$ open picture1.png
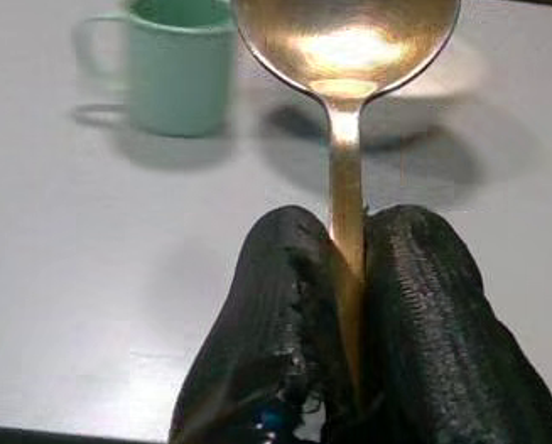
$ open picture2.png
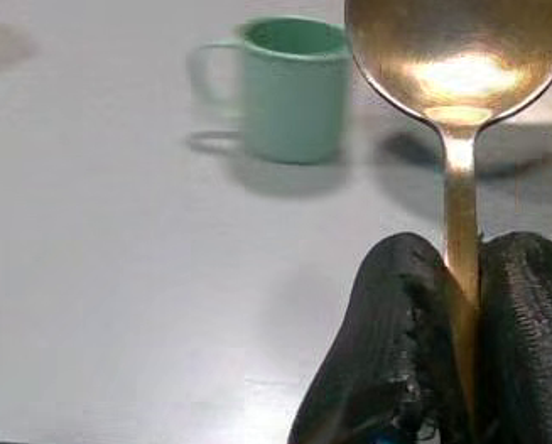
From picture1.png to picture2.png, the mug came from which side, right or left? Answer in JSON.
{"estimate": "left"}
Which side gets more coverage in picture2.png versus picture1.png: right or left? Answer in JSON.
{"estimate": "left"}
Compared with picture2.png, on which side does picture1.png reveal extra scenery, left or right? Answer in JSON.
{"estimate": "right"}
